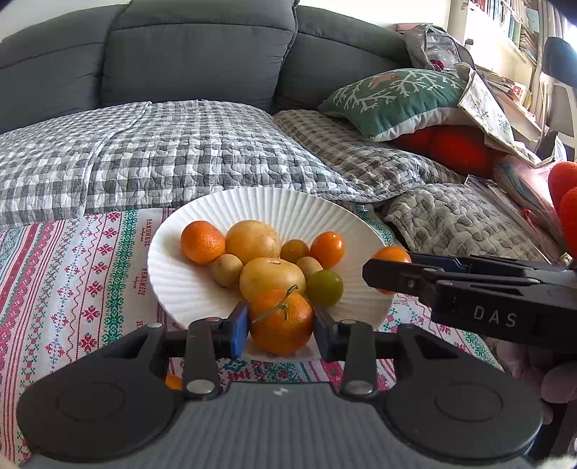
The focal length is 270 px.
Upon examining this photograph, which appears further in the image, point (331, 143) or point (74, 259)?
point (331, 143)

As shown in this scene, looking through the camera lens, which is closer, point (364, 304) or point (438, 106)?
point (364, 304)

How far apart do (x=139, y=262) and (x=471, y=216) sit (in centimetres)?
40.2

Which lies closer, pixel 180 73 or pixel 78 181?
pixel 78 181

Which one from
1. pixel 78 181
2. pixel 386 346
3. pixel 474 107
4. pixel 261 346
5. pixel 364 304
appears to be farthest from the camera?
pixel 474 107

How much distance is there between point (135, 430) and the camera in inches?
1.61

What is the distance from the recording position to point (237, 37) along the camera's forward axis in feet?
1.973

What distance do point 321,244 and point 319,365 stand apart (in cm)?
10.2

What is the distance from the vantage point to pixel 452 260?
16.0cm

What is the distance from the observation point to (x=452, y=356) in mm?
68

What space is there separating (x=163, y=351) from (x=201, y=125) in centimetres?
48.1

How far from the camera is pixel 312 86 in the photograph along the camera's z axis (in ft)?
2.380

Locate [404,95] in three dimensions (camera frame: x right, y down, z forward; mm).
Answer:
(232, -283, 405)

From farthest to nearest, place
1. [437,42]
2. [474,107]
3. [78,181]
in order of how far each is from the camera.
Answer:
[437,42]
[474,107]
[78,181]

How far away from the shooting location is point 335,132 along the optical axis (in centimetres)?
55.6

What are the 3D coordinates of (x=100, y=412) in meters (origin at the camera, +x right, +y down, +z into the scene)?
(-0.041, 0.038, 0.042)

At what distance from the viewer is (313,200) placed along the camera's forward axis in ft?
0.997

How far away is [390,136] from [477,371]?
1.541 feet

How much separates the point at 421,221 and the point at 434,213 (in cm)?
2.2

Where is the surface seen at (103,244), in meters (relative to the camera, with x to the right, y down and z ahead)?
(-0.194, -0.003, 0.248)

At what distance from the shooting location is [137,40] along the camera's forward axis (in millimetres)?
539

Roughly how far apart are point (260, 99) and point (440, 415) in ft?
2.753

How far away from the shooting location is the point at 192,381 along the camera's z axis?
62 millimetres
